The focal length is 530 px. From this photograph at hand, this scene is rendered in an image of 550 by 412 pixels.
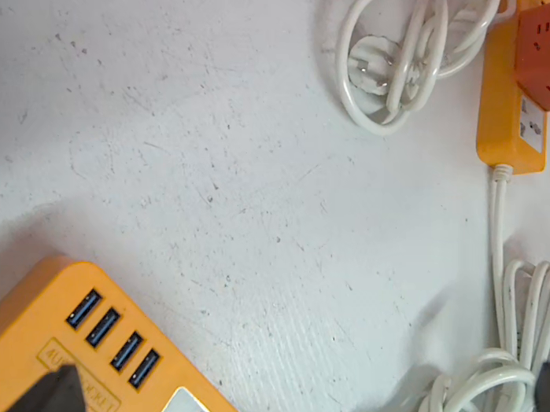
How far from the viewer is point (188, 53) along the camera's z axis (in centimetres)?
25.0

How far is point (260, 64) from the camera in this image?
10.90 inches

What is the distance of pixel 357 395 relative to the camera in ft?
1.021

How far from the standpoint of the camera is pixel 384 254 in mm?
330

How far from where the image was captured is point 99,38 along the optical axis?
0.736ft

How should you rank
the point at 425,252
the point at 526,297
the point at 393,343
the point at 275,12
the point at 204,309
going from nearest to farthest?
1. the point at 204,309
2. the point at 275,12
3. the point at 393,343
4. the point at 425,252
5. the point at 526,297

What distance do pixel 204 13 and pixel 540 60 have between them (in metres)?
0.254

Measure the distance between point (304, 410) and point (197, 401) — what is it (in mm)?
86

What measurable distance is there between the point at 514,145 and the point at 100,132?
0.294 meters

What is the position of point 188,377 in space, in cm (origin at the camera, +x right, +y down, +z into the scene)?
(-3.2, 5.8, 21.7)

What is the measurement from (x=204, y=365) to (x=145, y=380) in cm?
5.0

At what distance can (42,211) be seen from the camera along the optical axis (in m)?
0.212

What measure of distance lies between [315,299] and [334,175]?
6.5 cm

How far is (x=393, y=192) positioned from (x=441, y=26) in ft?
0.367

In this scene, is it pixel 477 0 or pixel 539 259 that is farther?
pixel 539 259

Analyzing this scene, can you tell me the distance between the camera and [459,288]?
374 millimetres

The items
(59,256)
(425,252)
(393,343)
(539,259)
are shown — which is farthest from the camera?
(539,259)

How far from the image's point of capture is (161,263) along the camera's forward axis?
242 mm

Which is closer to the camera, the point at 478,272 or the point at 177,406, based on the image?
the point at 177,406

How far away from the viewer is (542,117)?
0.405m

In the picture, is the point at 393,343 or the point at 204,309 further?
the point at 393,343

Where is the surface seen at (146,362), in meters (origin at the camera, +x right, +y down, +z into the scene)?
(-0.046, 0.051, 0.207)

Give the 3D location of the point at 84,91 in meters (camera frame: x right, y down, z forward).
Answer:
(-0.079, -0.046, 0.220)
